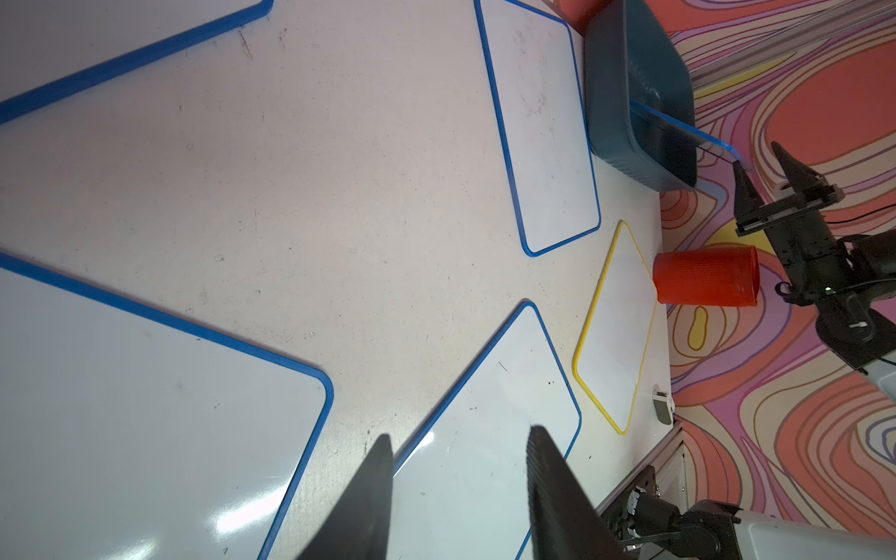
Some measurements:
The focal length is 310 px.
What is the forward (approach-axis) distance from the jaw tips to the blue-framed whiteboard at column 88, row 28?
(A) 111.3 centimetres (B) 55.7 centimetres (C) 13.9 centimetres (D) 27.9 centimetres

(C) 13.9 centimetres

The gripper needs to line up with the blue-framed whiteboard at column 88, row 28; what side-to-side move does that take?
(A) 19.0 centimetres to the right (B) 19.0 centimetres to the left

(B) 19.0 centimetres to the left

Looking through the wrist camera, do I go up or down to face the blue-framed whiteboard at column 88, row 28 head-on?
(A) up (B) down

(A) up

